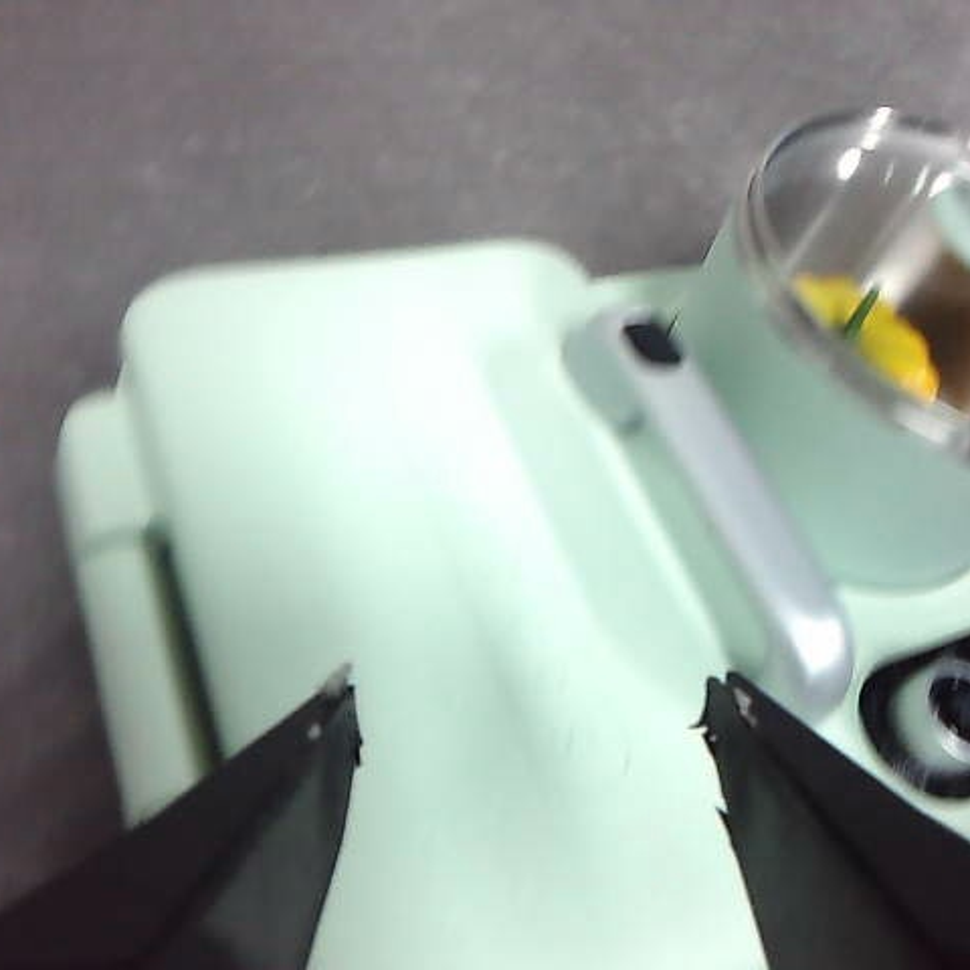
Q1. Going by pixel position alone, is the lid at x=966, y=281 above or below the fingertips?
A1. In the photo, the lid at x=966, y=281 is above the fingertips.

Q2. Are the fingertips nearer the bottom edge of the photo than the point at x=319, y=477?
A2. Yes.

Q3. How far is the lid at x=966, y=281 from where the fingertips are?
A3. Around 0.238 meters to the lid at x=966, y=281.

